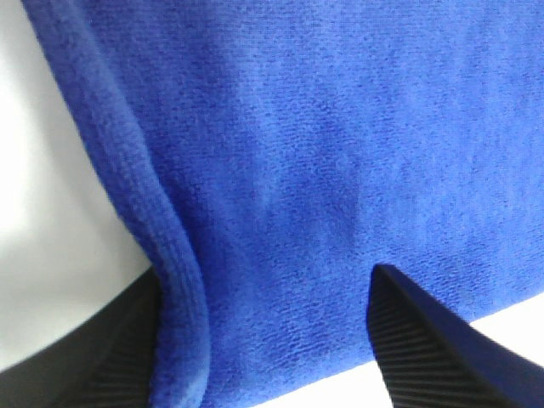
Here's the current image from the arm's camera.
What left/right and up/down correction puts the plush cloth at 323,153 dead ahead of the jaws? Answer in a sentence.
The in-plane displacement between the gripper axis and the plush cloth at 323,153 amounts to 1.8 centimetres to the right and 3.4 centimetres up.
How far ahead, along the approach direction, is the plush cloth at 323,153 from the gripper fingers? Answer in a sentence.
In the gripper's forward direction, the gap from the tips to the plush cloth at 323,153 measures 3.0 centimetres.
